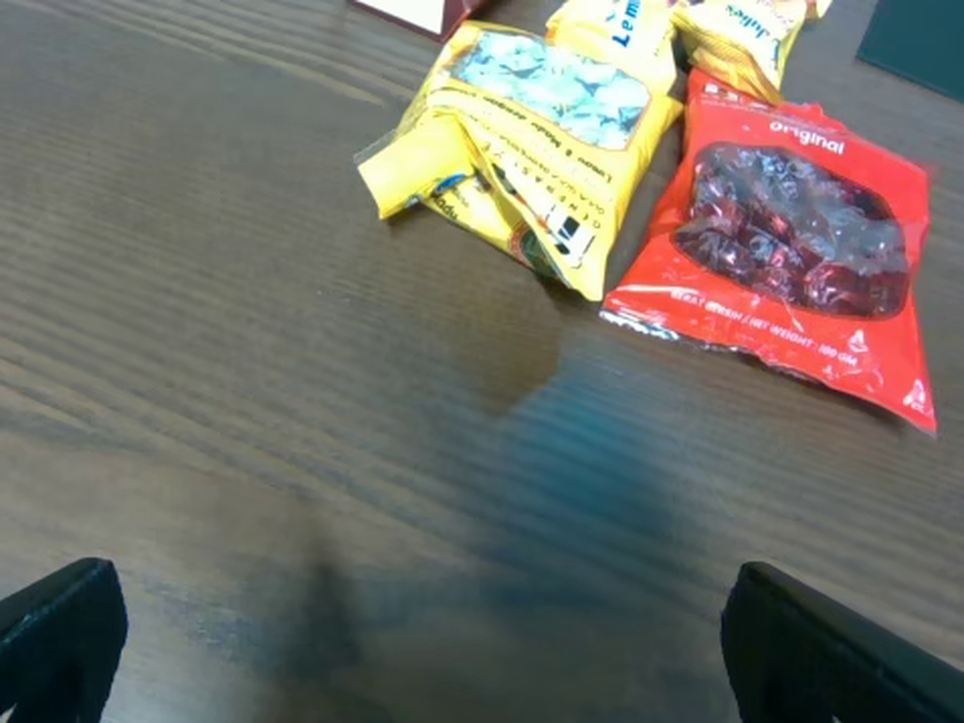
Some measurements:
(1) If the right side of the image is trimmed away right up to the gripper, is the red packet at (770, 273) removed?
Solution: Yes
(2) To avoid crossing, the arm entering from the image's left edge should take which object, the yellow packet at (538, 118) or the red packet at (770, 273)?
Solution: The yellow packet
